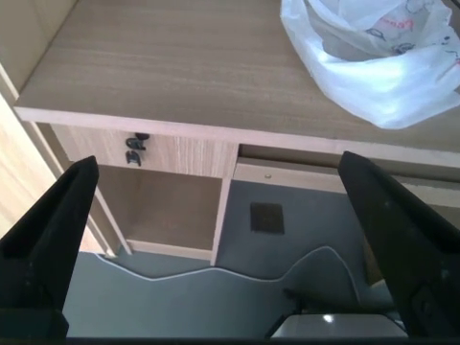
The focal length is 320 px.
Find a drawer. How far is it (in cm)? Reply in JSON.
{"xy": [178, 154], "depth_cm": 49.4}
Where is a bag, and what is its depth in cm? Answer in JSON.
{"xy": [380, 49], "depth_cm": 49.6}
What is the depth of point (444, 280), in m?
0.078
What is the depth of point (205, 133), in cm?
41.7
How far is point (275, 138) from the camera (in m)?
0.411
